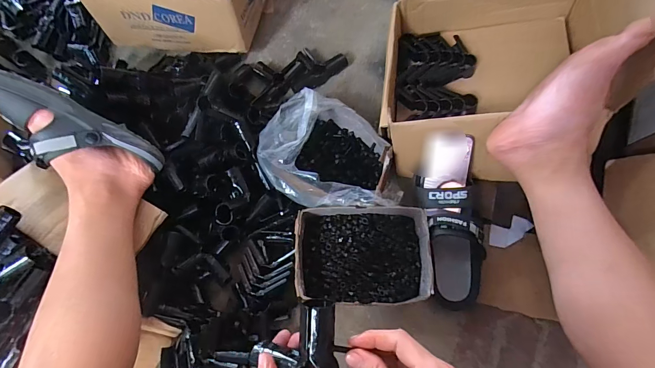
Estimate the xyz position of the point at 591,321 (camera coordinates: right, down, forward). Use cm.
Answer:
(30.3, 15.8, 39.8)

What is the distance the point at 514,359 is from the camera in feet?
1.881

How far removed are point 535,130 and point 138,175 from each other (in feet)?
1.896

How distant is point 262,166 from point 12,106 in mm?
338

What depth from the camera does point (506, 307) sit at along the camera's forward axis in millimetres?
606

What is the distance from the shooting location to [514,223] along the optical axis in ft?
2.077

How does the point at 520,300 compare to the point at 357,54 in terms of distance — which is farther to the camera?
the point at 357,54

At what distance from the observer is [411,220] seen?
2.024 ft

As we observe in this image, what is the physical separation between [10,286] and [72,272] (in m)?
0.099

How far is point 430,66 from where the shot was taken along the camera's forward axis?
666 millimetres

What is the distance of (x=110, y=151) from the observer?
20.08 inches

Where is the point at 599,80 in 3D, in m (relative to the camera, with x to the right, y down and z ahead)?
(0.339, -0.129, 0.432)

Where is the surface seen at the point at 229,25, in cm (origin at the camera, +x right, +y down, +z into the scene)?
(-19.0, -30.8, 67.2)

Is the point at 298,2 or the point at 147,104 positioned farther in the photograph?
the point at 298,2

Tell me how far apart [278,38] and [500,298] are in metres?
0.714

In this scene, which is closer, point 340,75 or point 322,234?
point 322,234

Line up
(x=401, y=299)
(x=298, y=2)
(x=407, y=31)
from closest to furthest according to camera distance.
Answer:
(x=401, y=299) < (x=407, y=31) < (x=298, y=2)

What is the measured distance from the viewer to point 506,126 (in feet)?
1.636

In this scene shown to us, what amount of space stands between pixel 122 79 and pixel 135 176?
0.208 metres

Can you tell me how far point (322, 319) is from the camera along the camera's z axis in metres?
0.316

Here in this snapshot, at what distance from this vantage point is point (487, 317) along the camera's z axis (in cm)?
59.3

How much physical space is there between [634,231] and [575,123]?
183mm

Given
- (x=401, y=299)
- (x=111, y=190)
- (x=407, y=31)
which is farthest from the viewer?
(x=407, y=31)
